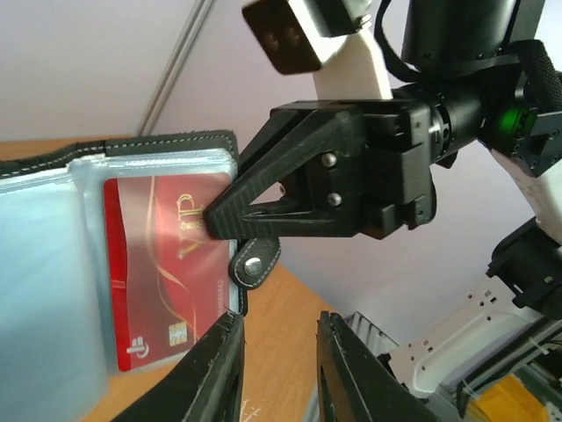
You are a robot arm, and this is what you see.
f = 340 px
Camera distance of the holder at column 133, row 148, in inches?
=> 5.5 in
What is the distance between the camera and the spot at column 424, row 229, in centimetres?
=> 74.3 cm
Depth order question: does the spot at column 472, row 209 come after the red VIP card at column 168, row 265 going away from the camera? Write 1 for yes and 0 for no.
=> 1
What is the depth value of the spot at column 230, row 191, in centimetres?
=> 15.6 cm
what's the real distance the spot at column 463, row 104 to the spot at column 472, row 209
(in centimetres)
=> 57.0 cm
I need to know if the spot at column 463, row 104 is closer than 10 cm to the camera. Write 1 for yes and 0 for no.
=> 0
